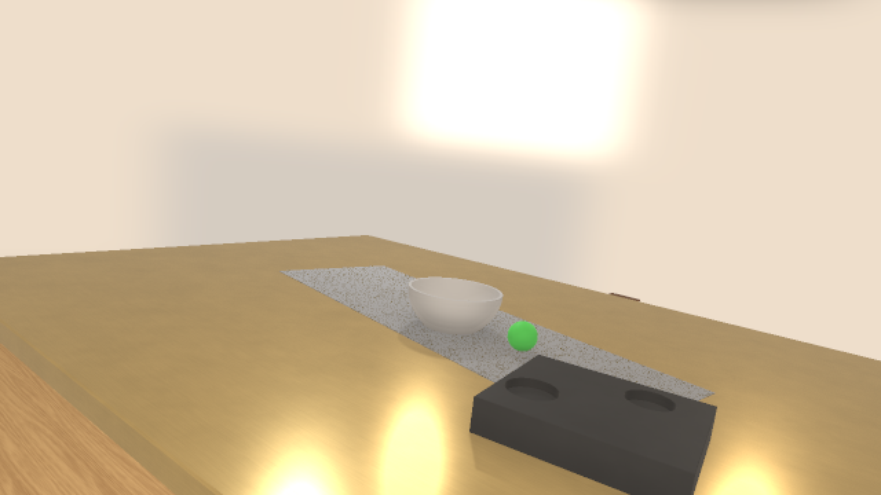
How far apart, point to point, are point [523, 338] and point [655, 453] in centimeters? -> 29.9
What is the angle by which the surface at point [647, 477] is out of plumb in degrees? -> 0
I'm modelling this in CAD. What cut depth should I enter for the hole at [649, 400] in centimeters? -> 1.1
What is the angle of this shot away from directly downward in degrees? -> 81
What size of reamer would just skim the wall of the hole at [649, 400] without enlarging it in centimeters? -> 4.8
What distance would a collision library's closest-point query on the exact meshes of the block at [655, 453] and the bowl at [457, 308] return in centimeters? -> 14.0
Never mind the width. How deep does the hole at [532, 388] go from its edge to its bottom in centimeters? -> 0.9
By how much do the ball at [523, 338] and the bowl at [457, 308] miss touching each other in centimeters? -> 3.6
